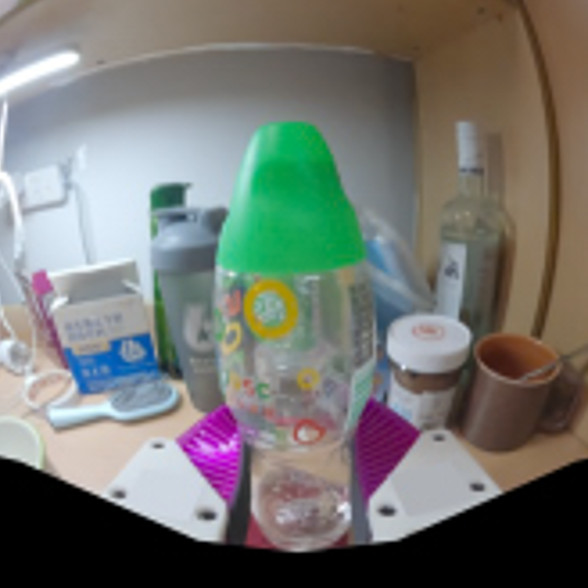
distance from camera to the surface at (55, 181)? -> The surface at (55, 181) sits about 444 millimeters away.
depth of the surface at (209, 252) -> 262 millimeters, roughly.
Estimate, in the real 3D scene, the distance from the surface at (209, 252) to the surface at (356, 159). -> Best guess: 403 millimeters.
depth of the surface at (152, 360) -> 368 millimeters or so.
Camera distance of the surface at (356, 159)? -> It's 544 millimeters away.
